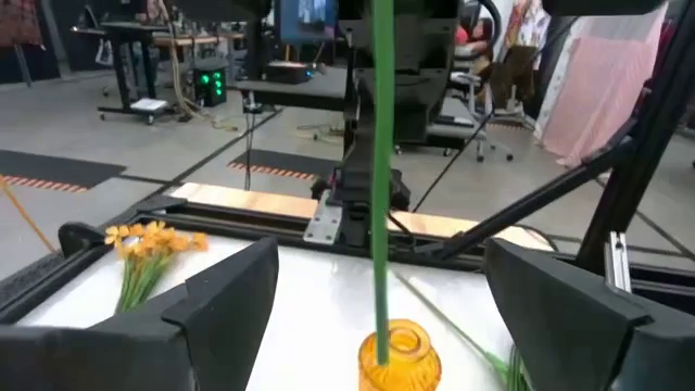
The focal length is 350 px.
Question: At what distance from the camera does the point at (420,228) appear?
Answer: 0.65 m

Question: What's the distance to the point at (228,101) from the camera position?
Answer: 5.04 m

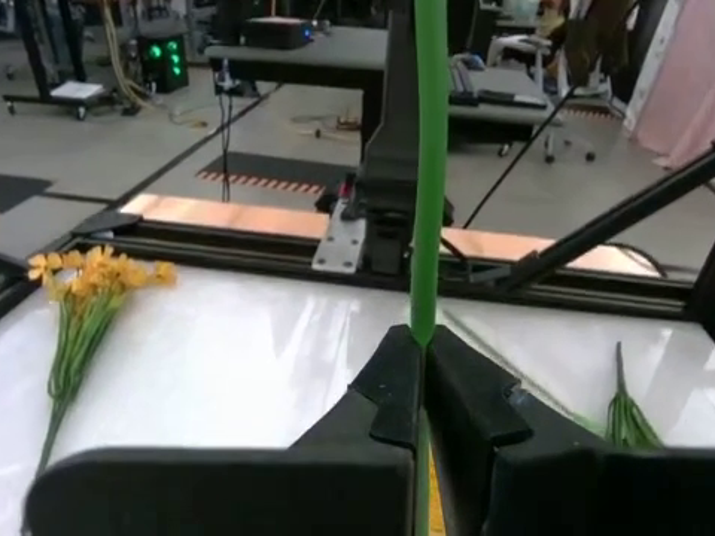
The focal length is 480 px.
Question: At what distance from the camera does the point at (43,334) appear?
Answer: 0.46 m

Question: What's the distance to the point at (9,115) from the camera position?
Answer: 3.82 m

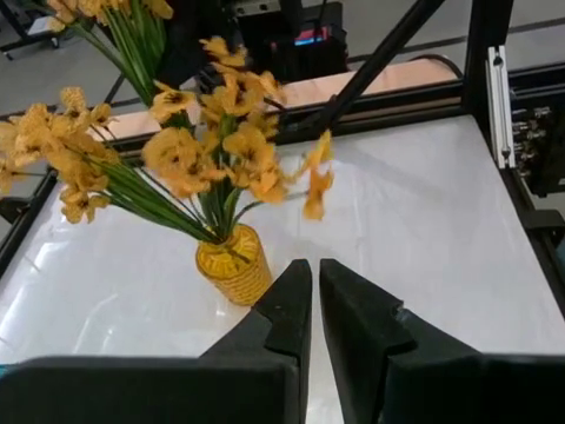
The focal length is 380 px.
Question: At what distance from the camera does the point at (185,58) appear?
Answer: 0.29 m

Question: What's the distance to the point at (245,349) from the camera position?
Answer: 0.06 m

